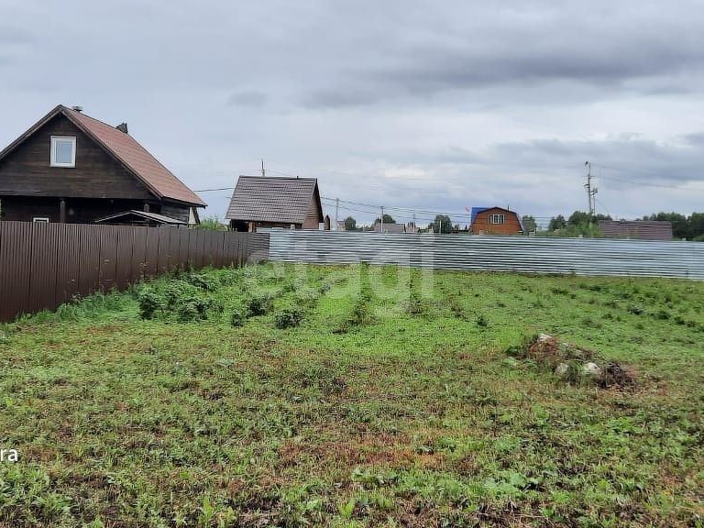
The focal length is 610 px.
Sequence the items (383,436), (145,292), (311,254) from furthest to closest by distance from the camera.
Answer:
(311,254) > (145,292) > (383,436)

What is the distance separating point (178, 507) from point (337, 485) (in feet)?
2.98

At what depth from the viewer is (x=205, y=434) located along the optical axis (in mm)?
4454

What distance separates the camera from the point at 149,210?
813 inches

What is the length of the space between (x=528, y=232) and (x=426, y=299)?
18629mm

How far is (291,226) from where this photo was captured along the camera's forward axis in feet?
93.6

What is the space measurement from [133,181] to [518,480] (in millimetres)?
18274

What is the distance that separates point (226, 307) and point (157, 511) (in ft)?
26.6

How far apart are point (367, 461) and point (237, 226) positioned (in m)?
25.8

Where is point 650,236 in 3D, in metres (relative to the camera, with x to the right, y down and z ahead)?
(22.76, -2.13, 47.17)

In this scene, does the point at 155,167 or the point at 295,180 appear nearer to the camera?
the point at 155,167

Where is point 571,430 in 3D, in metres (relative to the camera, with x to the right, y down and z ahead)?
(1.69, 1.28, 4.75)

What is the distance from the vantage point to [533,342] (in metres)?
7.71

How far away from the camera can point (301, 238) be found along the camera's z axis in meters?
21.6

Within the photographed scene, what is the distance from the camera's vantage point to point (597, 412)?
5.28 m

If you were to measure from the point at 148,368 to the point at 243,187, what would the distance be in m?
24.0

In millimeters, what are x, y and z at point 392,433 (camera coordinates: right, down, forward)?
(307, 1275, 4623)

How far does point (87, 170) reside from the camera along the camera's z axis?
64.4 ft

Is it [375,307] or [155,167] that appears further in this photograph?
[155,167]

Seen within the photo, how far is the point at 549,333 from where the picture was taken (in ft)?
31.8

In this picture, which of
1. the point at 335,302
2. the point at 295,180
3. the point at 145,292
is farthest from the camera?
the point at 295,180

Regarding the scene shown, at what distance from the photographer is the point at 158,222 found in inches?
757

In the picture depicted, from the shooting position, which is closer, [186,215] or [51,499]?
[51,499]
